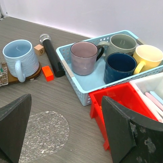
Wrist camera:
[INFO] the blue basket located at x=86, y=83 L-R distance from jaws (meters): right 0.065
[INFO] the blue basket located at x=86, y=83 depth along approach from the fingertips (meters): 0.232
